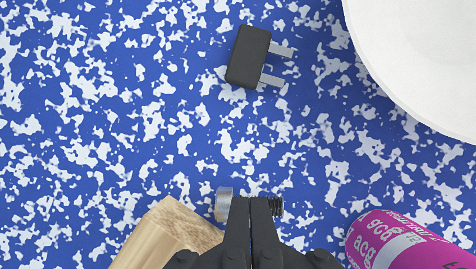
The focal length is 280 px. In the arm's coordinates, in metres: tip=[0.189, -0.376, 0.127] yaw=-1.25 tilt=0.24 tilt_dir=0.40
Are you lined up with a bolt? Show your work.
Bolt: at (225, 200)
Going straight down, the gripper lands at: (249, 183)
Error right in the picture ≈ -0.016 m
Error up in the picture ≈ -0.007 m
Picture right, in the arm's axes = (cos(yaw), sin(yaw)) = (cos(-1.25), sin(-1.25)) = (0.315, -0.949)
Picture up, in the arm's axes = (-sin(yaw), cos(yaw)) = (0.949, 0.315)
Move = error right * picture right + error up * picture up = -0.016 * (0.315, -0.949) + (-0.007) * (0.949, 0.315) = (-0.012, 0.013) m
New position = tip + move = (0.189, -0.376) + (-0.012, 0.013) = (0.177, -0.363) m
Distance to move = sqrt((-0.012)^2 + 0.013^2) = 0.018 m
Lined up (within 0.02 m)? 0.018 < 0.02, so yes
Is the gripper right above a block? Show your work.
Block: at (166, 236)
Going straight down, the gripper lands at: (249, 183)
Error right in the picture ≈ -0.048 m
Error up in the picture ≈ -0.020 m
Picture right, in the arm's axes = (cos(yaw), sin(yaw)) = (cos(-1.25), sin(-1.25)) = (0.315, -0.949)
Picture up, in the arm's axes = (-sin(yaw), cos(yaw)) = (0.949, 0.315)
Move = error right * picture right + error up * picture up = -0.048 * (0.315, -0.949) + (-0.020) * (0.949, 0.315) = (-0.034, 0.039) m
New position = tip + move = (0.189, -0.376) + (-0.034, 0.039) = (0.155, -0.337) m
Distance to move = sqrt((-0.034)^2 + 0.039^2) = 0.052 m
Lined up (within 0.02 m)? 0.052 >= 0.02, so no
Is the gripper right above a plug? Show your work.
Plug: at (253, 58)
Going straight down, the gripper lands at: (249, 183)
Error right in the picture ≈ 0.005 m
Error up in the picture ≈ 0.090 m
Picture right, in the arm's axes = (cos(yaw), sin(yaw)) = (cos(-1.25), sin(-1.25)) = (0.315, -0.949)
Picture up, in the arm's axes = (-sin(yaw), cos(yaw)) = (0.949, 0.315)
Move = error right * picture right + error up * picture up = 0.005 * (0.315, -0.949) + 0.090 * (0.949, 0.315) = (0.087, 0.024) m
New position = tip + move = (0.189, -0.376) + (0.087, 0.024) = (0.276, -0.352) m
Distance to move = sqrt(0.087^2 + 0.024^2) = 0.090 m
Lined up (within 0.02 m)? 0.090 >= 0.02, so no
